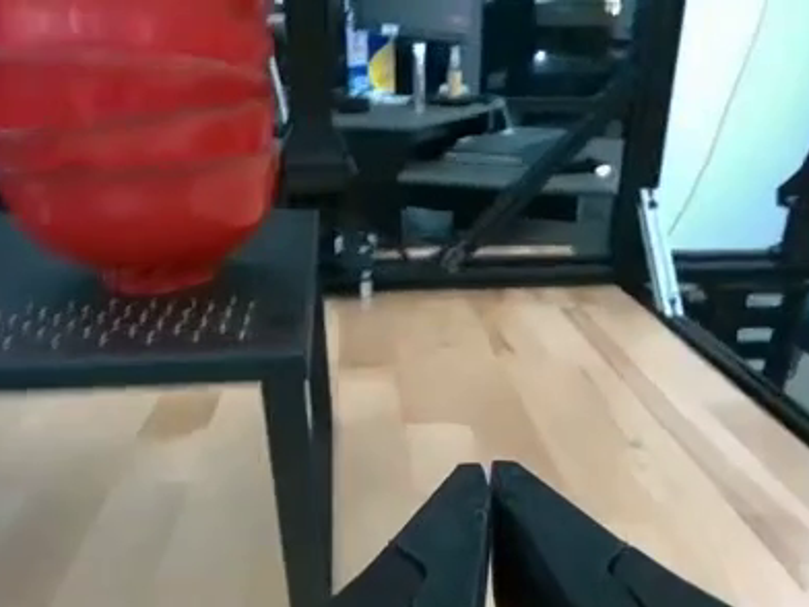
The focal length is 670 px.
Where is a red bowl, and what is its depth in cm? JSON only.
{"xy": [149, 226], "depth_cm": 25.0}
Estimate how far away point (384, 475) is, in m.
0.432
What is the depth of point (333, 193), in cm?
69.5
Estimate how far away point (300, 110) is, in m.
0.639
